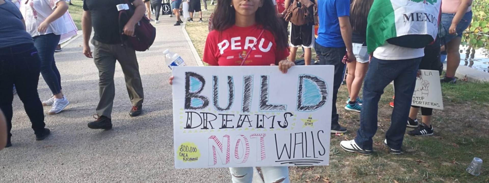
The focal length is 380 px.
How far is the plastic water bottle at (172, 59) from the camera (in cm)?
229.9
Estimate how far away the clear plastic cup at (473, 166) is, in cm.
313.5
